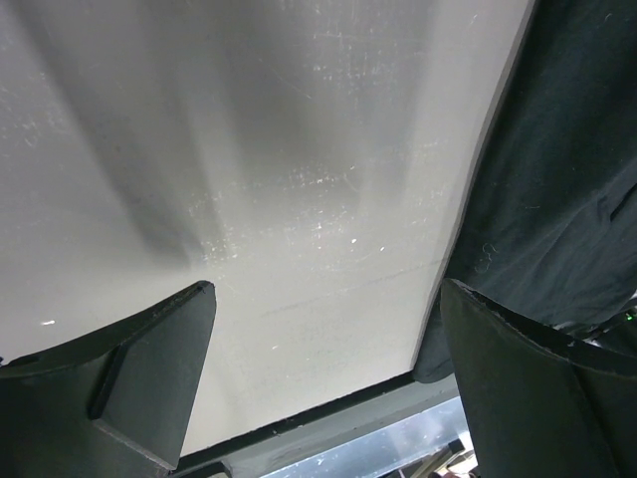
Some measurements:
Prompt: Please tell me the depth of the shirt near (567,169) as seen from the camera. I need it in centimeters.
Response: ~17.8 centimetres.

Prompt: How far into the scene is the point at (342,372), counting from the camera? I need it in centimeters.
Response: ~31.2 centimetres.

Prompt: Is the point at (194,184) in excess of 5 centimetres from the lens?
Response: Yep.

